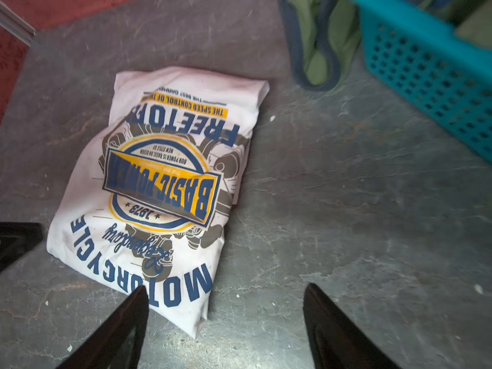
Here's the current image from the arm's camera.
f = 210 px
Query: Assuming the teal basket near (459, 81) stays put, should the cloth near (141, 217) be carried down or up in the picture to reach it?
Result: up
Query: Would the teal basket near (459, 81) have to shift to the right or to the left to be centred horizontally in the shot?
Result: left
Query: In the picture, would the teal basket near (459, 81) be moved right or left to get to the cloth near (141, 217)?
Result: left
